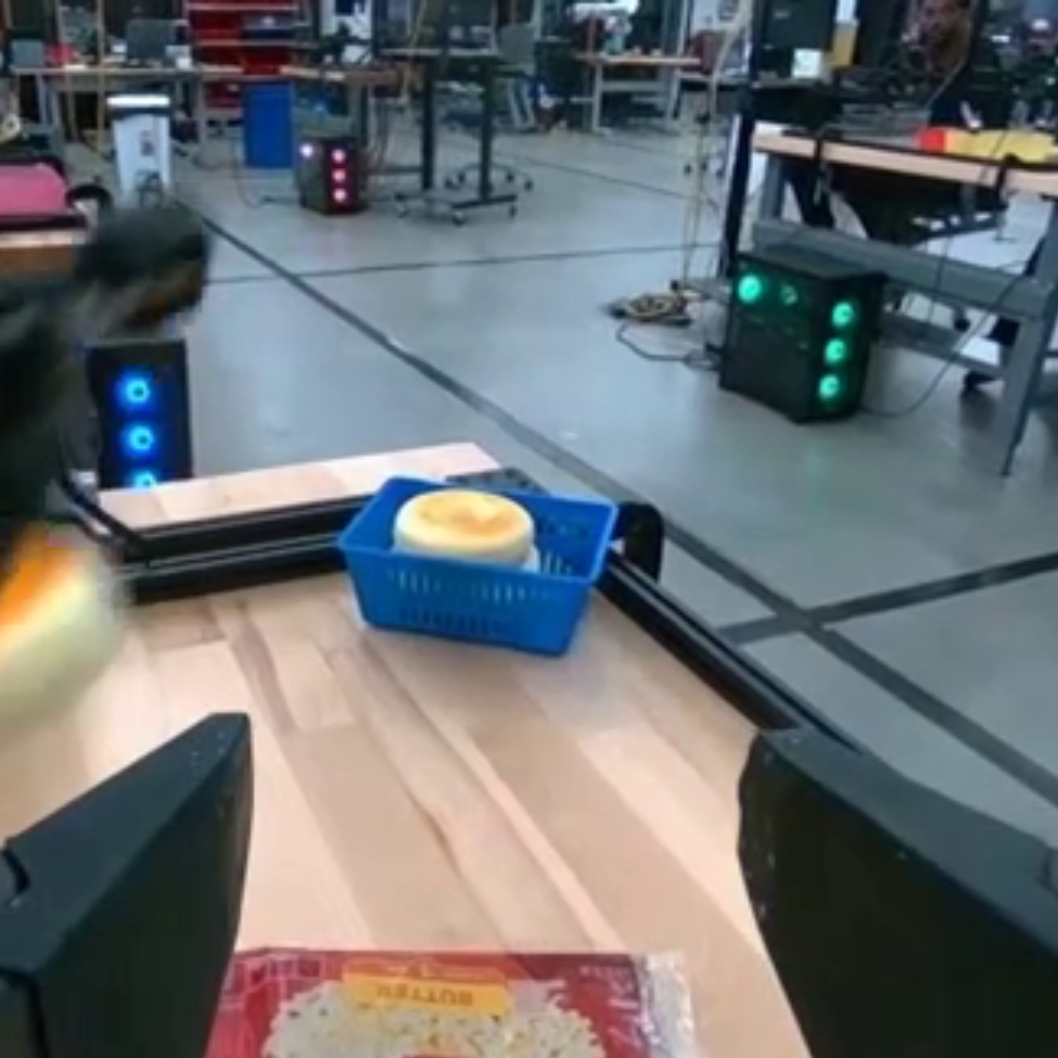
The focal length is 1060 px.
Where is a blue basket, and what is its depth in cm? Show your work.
Location: (434, 597)
Edge pixels: (339, 546), (593, 581)
Size in pixels = sqrt((593 - 339)^2 + (581 - 546)^2) = 256 px
True size: about 15.0 cm
Distance from the camera = focal length * true size / size in pixels = 1060 * 15.0 / 256 = 62.1 cm
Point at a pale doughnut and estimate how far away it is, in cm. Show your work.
Location: (457, 522)
Edge pixels: (399, 515), (531, 534)
Size in pixels = sqrt((531 - 399)^2 + (534 - 515)^2) = 133 px
True size: about 8.0 cm
Distance from the camera = focal length * true size / size in pixels = 1060 * 8.0 / 133 = 63.8 cm
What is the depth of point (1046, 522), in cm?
281.9
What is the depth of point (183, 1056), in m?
0.083
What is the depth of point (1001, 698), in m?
2.085
